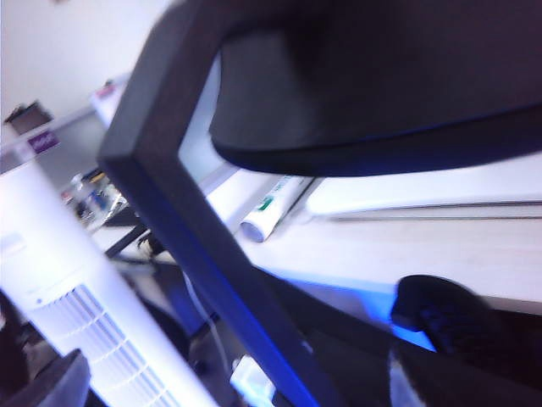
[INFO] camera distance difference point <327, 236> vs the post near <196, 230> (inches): 28.3
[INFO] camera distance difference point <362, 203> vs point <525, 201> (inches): 7.0
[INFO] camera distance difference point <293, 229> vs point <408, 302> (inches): 15.8
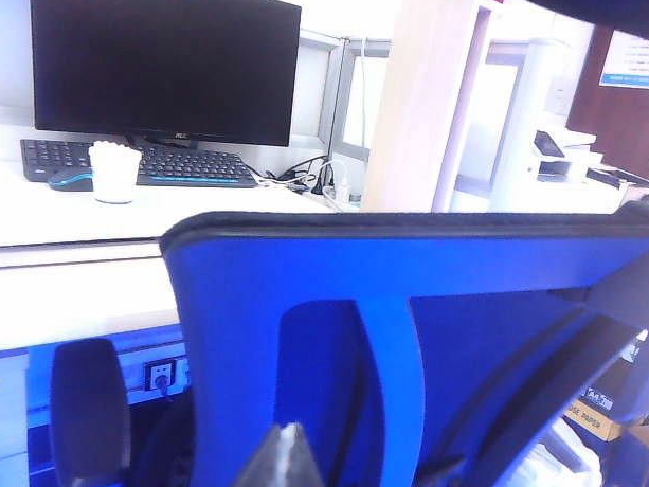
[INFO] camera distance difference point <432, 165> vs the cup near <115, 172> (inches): 8.0
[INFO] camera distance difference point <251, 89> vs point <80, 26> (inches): 9.4
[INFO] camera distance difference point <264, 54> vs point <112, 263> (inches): 16.7
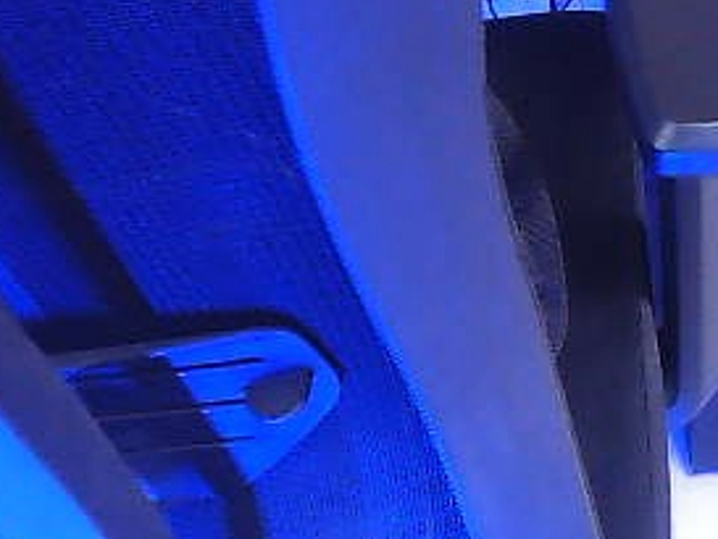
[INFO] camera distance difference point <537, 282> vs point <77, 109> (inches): 9.9
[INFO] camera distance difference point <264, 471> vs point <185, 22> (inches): 6.0
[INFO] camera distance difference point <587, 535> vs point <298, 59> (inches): 7.5
